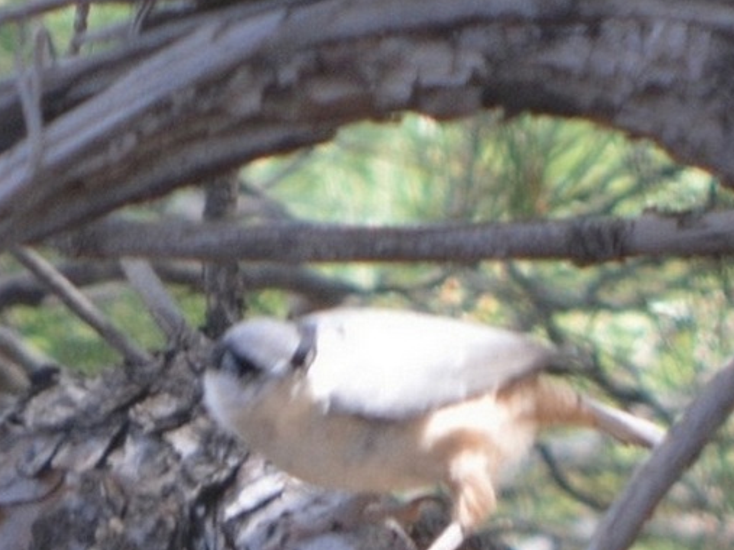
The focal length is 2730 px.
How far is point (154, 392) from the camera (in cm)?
70.1
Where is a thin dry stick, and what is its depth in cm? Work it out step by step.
Location: (80, 304)
Edge pixels: (16, 248), (144, 364)
Span in pixels = √((144 - 16)² + (364 - 248)²) = 173 px
True span ≈ 4.7 cm
Depth = focal length · true span / span in pixels = 2730 · 4.7 / 173 = 74.2 cm
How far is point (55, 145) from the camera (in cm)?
50.8
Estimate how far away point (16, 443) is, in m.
0.675
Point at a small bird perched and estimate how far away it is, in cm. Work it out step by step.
Location: (397, 408)
Edge pixels: (206, 382), (657, 439)
Span in pixels = √((657 - 206)² + (439 - 382)²) = 455 px
True span ≈ 12.4 cm
Depth = focal length · true span / span in pixels = 2730 · 12.4 / 455 = 74.4 cm
